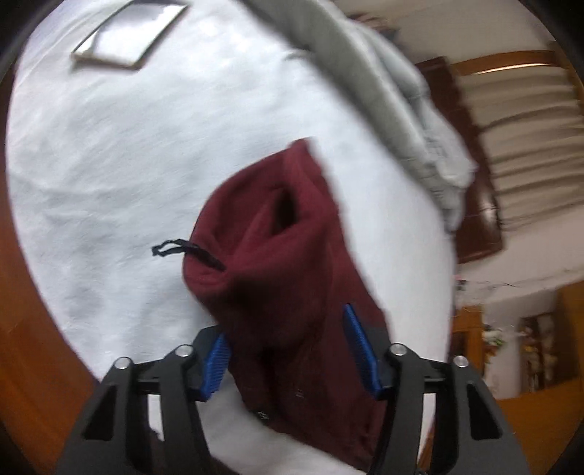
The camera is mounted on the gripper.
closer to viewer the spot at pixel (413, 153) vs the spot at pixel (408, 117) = the spot at pixel (408, 117)
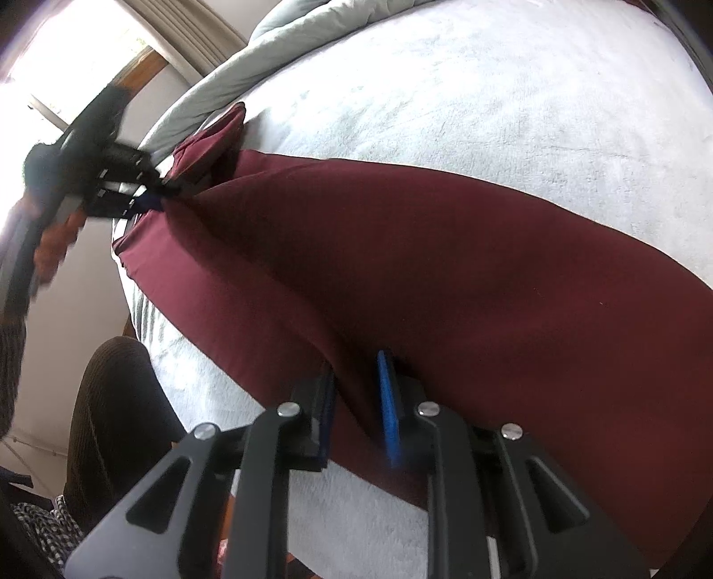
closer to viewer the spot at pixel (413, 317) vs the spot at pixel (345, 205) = the spot at pixel (413, 317)
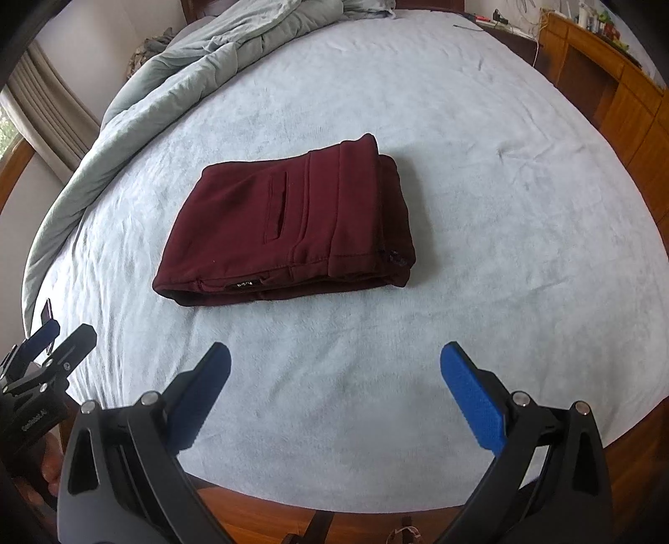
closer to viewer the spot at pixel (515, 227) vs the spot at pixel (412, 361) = the spot at pixel (412, 361)
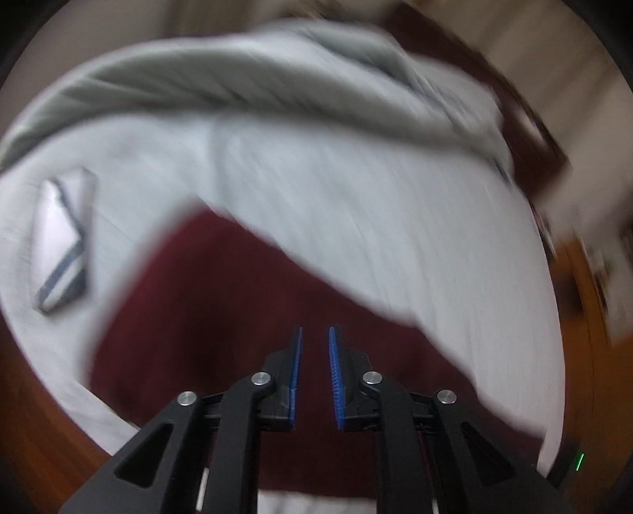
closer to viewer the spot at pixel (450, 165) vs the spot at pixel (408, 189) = the spot at pixel (408, 189)
